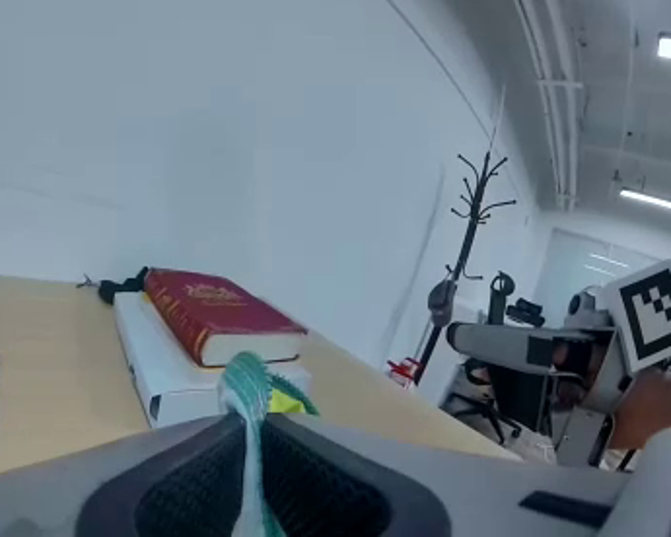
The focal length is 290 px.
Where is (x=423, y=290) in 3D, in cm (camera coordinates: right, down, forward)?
(56.1, 14.0, 193.6)

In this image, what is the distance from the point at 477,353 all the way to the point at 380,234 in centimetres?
121.6

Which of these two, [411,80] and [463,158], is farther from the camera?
[463,158]

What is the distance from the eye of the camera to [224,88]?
692mm

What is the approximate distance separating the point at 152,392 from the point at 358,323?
1.30 metres

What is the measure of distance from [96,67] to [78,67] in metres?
0.04

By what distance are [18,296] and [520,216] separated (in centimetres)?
413.4

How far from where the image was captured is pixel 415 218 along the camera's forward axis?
5.317 feet

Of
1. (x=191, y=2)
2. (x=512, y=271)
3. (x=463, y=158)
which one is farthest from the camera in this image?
(x=512, y=271)

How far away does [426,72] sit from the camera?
139.9cm

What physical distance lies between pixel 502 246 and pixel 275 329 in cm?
325.4

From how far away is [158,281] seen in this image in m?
0.42

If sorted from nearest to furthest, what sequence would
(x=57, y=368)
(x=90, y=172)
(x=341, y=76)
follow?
(x=57, y=368) → (x=90, y=172) → (x=341, y=76)

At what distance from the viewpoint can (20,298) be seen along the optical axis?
0.36 meters

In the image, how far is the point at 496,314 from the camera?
2.23 m

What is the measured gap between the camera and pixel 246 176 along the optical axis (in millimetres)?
821

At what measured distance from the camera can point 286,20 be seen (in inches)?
30.15

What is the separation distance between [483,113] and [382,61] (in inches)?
50.83

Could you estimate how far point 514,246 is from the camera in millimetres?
3481

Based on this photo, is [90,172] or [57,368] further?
[90,172]

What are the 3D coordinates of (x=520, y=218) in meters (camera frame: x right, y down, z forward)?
(2.188, -0.566, 3.391)

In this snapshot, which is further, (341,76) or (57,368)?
(341,76)

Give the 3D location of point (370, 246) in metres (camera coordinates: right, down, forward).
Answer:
(0.161, -0.102, 1.385)
